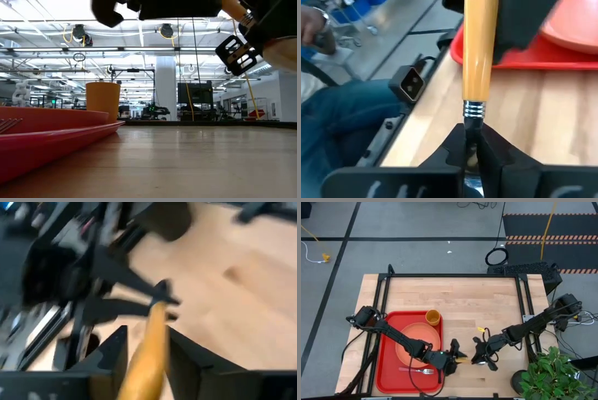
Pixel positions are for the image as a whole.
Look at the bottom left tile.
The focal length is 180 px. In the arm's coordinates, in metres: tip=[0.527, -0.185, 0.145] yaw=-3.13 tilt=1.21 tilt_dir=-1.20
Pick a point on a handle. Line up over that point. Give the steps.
Handle: pixel (151, 350)
Going straight down, the gripper lands at: (226, 382)
Error right in the image: about 0.014 m (measured in the arm's xy plane; from this camera angle, the point appears left of the landing spot)
Error up in the image: about -0.021 m (measured in the arm's xy plane; from this camera angle, the point appears above the landing spot)
Image right, in the arm's axes = (cos(yaw), sin(yaw)) = (cos(-3.13), sin(-3.13)) = (-1.000, -0.012)
Image up, in the arm's axes = (-sin(yaw), cos(yaw)) = (0.012, -1.000)
Move = error right * image right + error up * image up = 0.014 * (-1.000, -0.012) + (-0.021) * (0.012, -1.000) = (-0.014, 0.021) m
Goal = tip + move = (0.527, -0.185) + (-0.014, 0.021) = (0.513, -0.164) m
Distance to move = sqrt((-0.014)^2 + 0.021^2) = 0.025 m
Already lined up (within 0.02 m)? 0.025 >= 0.02, so no
